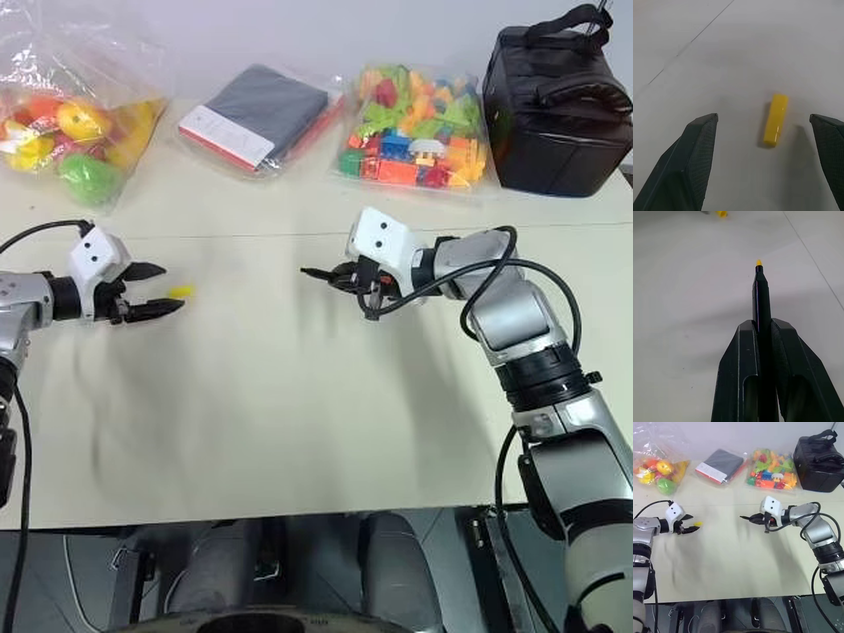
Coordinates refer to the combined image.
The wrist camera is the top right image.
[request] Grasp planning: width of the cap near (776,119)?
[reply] 11 mm
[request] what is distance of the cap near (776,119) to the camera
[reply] 111 mm
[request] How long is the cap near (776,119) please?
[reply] 36 mm
